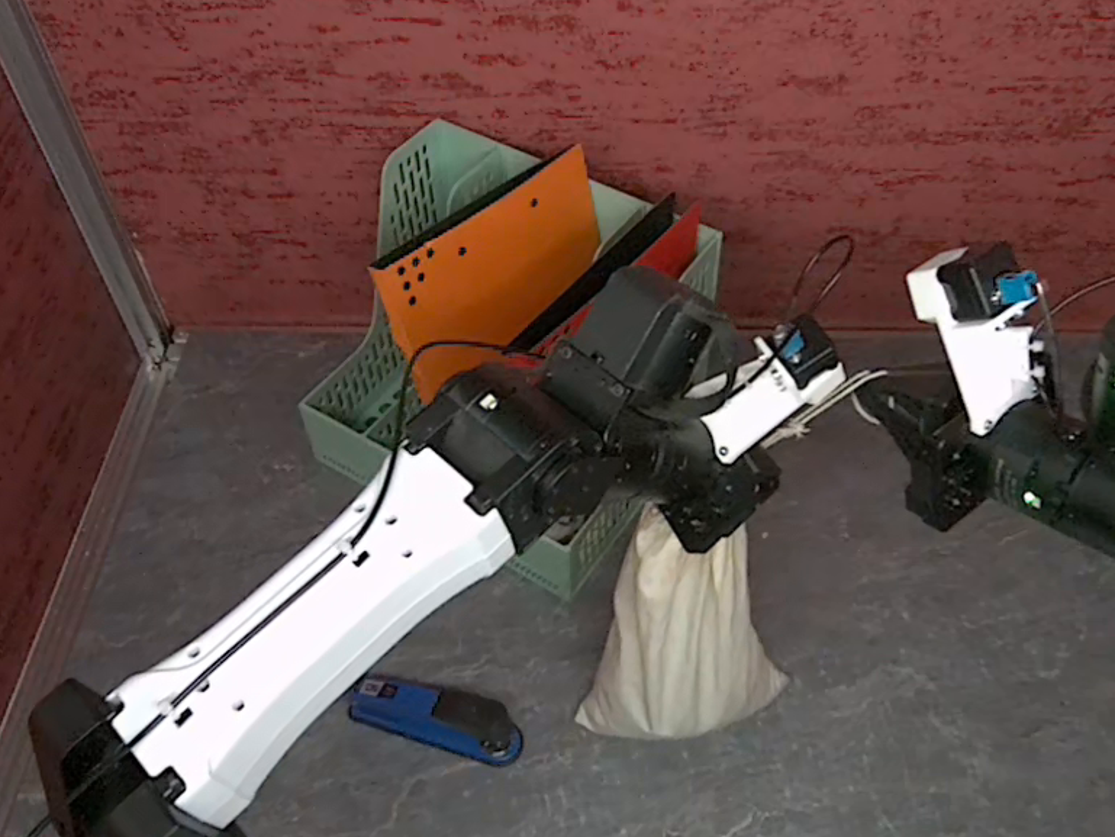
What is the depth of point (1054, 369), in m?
0.58
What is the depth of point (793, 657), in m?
0.98
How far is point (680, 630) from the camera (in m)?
0.78
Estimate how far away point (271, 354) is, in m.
1.22
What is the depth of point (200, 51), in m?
0.99
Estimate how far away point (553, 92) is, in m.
1.02
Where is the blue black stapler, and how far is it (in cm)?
(479, 728), 92.4 cm
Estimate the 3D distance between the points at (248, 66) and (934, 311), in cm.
75.0
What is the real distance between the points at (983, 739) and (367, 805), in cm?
53.8
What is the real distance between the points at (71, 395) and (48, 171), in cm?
22.6
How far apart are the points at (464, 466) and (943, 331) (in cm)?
25.3
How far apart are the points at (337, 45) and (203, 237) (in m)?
0.31
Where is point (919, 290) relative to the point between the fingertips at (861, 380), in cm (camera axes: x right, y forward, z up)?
0.7, -9.5, 4.2
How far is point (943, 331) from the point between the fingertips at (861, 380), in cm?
10.7
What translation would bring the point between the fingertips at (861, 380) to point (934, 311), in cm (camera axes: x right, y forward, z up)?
1.1, -10.6, 3.0
